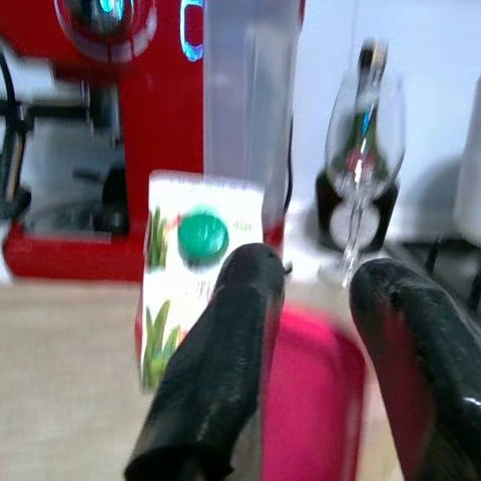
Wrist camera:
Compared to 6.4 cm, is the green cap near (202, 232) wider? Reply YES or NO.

NO

